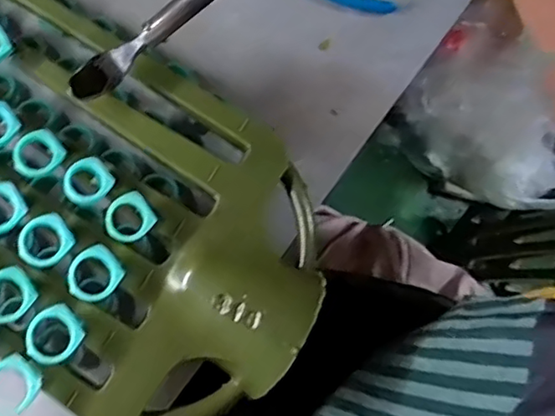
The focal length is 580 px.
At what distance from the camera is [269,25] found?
0.430 meters

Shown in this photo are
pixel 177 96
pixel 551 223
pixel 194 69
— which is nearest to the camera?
pixel 177 96

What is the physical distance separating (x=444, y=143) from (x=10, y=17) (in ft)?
2.644

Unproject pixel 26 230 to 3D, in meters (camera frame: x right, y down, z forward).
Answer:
(-0.141, 0.013, 0.308)

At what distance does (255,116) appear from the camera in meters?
0.423

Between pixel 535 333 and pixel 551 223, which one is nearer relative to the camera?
pixel 535 333

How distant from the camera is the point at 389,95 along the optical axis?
432mm

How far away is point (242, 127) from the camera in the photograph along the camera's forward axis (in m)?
0.365

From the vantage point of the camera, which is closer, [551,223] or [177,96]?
[177,96]

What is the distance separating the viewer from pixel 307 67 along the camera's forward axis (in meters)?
0.433

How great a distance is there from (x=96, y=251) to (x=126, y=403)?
0.085 meters

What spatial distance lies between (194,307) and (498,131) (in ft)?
2.472

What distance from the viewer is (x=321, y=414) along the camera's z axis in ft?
1.302

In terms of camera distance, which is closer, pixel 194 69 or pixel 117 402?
pixel 117 402

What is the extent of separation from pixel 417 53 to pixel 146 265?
0.251m

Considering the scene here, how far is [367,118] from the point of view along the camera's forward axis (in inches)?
16.93

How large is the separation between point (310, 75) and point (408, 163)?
832mm

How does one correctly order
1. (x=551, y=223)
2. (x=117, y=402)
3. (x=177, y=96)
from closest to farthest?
(x=117, y=402) → (x=177, y=96) → (x=551, y=223)

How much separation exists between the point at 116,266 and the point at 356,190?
0.975m

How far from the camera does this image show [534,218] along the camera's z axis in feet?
3.493

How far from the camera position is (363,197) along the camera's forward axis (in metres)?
1.264

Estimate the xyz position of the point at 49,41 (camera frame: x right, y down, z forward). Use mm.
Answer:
(-163, -119, 381)

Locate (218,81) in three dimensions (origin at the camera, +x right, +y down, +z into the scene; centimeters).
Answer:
(-4.4, -9.4, 41.8)
